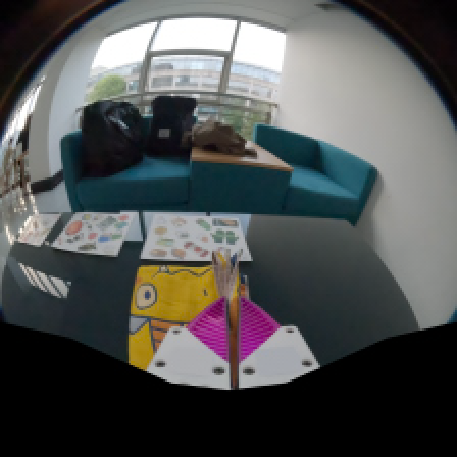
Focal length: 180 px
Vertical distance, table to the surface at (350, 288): 0.0 inches
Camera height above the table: 9.5 inches
